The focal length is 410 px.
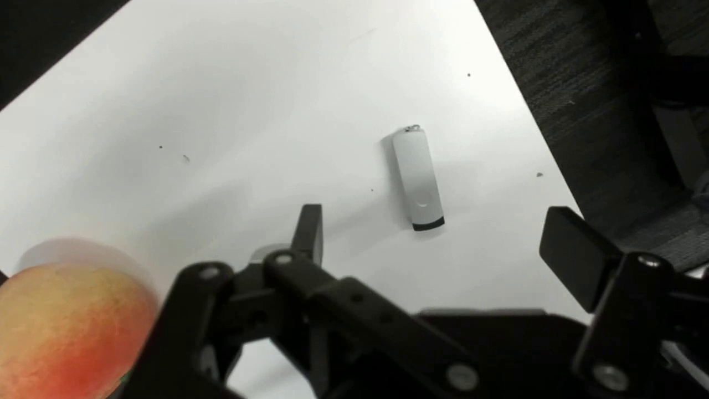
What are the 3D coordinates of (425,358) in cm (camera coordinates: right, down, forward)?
(1.2, 2.7, 7.1)

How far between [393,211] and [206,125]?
0.349ft

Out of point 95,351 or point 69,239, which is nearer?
point 95,351

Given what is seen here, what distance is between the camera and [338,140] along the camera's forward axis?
20.7 cm

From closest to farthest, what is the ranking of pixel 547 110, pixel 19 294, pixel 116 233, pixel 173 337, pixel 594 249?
pixel 173 337
pixel 594 249
pixel 19 294
pixel 116 233
pixel 547 110

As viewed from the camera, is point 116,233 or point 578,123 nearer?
point 116,233

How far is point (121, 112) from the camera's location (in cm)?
20.2

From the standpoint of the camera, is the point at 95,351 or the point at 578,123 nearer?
the point at 95,351

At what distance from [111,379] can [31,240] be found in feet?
0.310

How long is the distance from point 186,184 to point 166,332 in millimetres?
143

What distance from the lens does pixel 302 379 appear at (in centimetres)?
26.1

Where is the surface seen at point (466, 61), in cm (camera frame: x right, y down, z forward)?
(5.2, -6.7, 19.3)

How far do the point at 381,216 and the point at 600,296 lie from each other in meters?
0.116

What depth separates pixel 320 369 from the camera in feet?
0.326

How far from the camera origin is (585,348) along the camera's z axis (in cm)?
7.3

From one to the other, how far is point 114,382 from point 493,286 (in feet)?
0.671

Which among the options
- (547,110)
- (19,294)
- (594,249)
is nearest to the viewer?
(594,249)

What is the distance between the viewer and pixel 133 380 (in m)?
0.074

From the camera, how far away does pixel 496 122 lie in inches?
8.02

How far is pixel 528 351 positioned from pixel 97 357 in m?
0.190

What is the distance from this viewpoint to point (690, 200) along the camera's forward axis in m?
1.083

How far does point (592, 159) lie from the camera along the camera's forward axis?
1.052m

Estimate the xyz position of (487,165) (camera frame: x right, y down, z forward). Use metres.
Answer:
(0.069, -0.018, 0.212)
